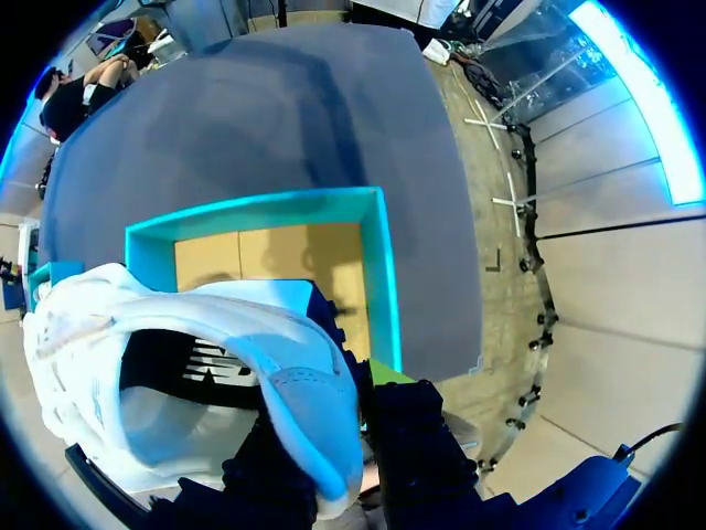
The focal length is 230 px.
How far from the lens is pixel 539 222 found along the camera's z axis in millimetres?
1180

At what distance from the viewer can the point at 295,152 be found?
1.268ft

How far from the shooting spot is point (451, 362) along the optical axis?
1.385ft

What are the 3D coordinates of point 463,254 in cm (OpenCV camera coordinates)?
(22.3, -3.2, 42.4)

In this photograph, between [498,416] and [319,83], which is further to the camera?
[498,416]

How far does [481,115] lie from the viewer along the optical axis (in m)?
1.305

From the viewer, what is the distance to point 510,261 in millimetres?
1316

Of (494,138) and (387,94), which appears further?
(494,138)

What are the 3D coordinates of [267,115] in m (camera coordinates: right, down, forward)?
(-0.172, -0.318, 0.380)

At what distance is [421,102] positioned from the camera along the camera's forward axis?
0.419 m

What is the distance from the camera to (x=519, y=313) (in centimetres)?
133.4

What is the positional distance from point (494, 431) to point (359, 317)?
6.593 ft

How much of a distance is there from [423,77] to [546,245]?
135.6cm

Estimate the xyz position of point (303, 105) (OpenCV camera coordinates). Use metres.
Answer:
(-0.098, -0.341, 0.388)

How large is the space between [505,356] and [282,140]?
1780 mm

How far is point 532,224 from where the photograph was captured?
4.184 ft

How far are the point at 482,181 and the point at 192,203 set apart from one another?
1567 millimetres

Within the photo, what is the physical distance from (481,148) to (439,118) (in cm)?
123.9

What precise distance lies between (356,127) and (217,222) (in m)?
0.314

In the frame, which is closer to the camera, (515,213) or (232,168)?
(232,168)

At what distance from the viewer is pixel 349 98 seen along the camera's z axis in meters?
0.400
